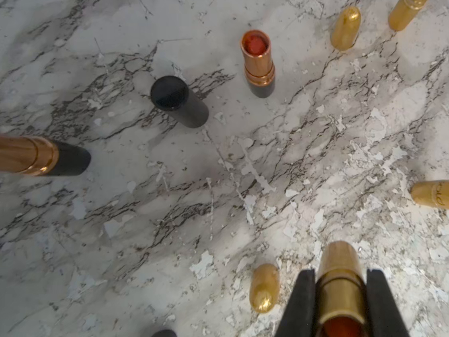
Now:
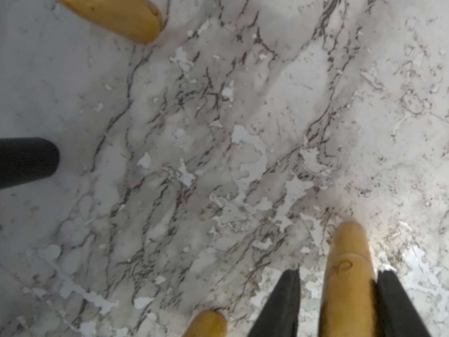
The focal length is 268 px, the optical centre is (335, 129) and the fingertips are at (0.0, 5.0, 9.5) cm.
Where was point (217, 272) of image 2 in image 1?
[341, 188]
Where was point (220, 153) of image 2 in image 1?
[362, 119]
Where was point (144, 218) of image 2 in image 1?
[309, 141]
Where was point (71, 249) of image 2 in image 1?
[259, 144]
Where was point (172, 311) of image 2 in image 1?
[307, 205]
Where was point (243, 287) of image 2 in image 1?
[354, 203]
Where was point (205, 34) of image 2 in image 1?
[371, 57]
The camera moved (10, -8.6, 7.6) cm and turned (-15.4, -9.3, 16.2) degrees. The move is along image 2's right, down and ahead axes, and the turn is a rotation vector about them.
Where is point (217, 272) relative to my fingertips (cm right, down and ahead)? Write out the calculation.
Same point in image 1: (341, 188)
Lens distortion: small
Corrected for the turn = (341, 188) rotated by (15.4, 9.3, -16.2) degrees = (390, 106)
Shift in x = 390 − 217 = 173 px
Pixels from centre = 390 − 335 = 55 px
Depth = (focal length × move right − pixels from centre × move ahead) ÷ shift = (268 × 10 − 55 × 7.6) ÷ 173 = (2680 − 418) ÷ 173 = 2262 ÷ 173 = 13.1 cm
Right of the camera ≈ -5.8 cm
Down from the camera ≈ 6.5 cm
Offset = (right, down, depth) − fingertips = (-5.8, 6.5, 13.1) − (0.0, 5.0, 9.5) = (-5.8, 1.5, 3.6) cm
Between the fingers? no
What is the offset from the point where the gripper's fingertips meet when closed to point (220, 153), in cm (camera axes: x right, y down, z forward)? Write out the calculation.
Same point in image 1: (362, 119)
Lens distortion: small
Corrected for the turn = (362, 119) rotated by (15.4, 9.3, -16.2) degrees = (394, 29)
Shift in x = 394 − 220 = 174 px
Pixels from centre = 394 − 335 = 59 px
Depth = (focal length × move right − pixels from centre × move ahead) ÷ shift = (268 × 10 − 59 × 7.6) ÷ 174 = (2680 − 448.4) ÷ 174 = 2231.6 ÷ 174 = 12.8 cm
Right of the camera = (x − centre x) × depth ÷ focal length = (220 − 335) × 12.8 ÷ 268 = -5.5 cm
Down from the camera = (y − centre y) × depth ÷ focal length = (153 − 129) × 12.8 ÷ 268 = 1.1 cm
Offset = (right, down, depth) − fingertips = (-5.5, 1.1, 12.8) − (0.0, 5.0, 9.5) = (-5.5, -3.9, 3.3) cm
Between the fingers? no
